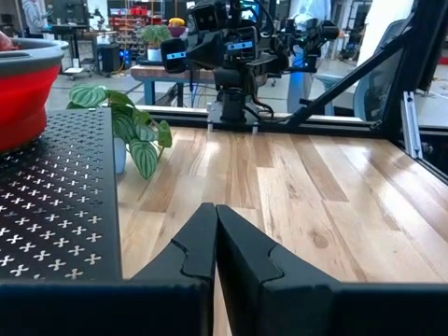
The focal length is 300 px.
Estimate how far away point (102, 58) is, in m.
4.729
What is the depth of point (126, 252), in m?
0.336
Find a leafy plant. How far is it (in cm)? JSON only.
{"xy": [146, 134], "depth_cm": 46.4}
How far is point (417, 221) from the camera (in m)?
0.389
